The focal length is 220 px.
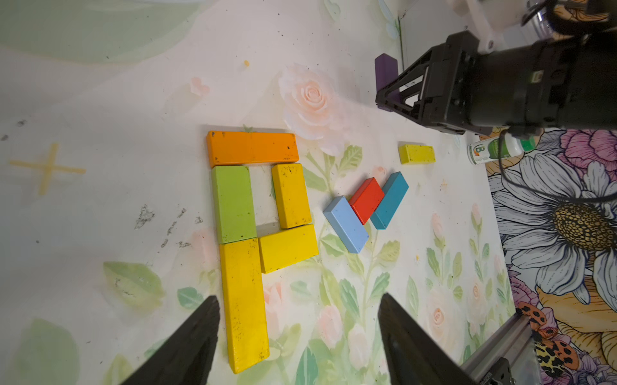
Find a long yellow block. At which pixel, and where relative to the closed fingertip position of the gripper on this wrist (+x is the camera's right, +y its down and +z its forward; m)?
(244, 303), offset (-0.046, 0.037, 0.078)

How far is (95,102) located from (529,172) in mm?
847

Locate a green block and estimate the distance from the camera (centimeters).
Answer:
(234, 204), 18.2 centimeters

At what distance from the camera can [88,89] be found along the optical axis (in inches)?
6.06

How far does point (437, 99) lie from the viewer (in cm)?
19.5

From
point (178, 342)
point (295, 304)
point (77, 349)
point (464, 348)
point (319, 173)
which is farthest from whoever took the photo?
point (464, 348)

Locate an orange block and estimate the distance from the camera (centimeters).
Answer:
(252, 148), 20.1 centimeters

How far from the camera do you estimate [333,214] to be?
24.1 centimetres

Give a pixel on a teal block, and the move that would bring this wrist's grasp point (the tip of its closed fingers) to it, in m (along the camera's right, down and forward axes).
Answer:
[389,200], offset (0.122, -0.033, 0.204)

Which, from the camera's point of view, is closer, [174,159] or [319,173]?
[174,159]

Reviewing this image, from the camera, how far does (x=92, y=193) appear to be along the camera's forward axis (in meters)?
0.146

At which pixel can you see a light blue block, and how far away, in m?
[345,224], 0.247 m

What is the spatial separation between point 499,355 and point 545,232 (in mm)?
316

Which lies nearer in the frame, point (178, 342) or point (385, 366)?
point (178, 342)

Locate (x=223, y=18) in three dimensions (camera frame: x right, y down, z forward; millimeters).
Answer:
(-81, -163, 224)

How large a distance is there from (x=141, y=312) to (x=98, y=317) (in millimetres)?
22

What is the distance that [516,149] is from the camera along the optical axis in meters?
0.455

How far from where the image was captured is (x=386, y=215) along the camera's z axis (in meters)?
0.289

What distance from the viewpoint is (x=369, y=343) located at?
0.256 m

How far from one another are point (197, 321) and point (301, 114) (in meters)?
0.225

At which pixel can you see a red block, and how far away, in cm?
[366,200], 27.4 cm

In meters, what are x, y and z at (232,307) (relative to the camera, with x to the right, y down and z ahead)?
(-0.053, 0.088, 0.168)

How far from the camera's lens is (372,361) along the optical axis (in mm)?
253
